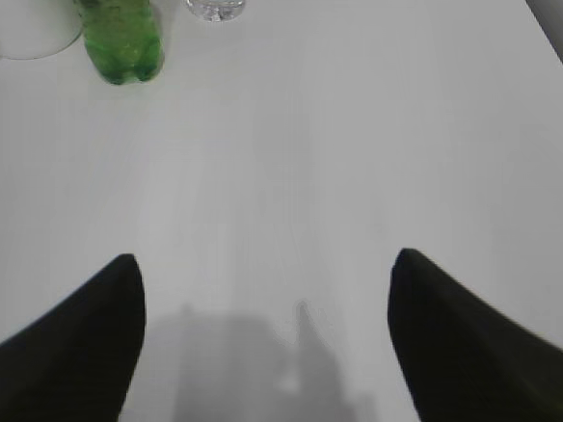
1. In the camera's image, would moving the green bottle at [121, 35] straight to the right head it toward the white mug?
no
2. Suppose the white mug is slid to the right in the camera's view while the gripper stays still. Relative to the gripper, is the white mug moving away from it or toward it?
toward it
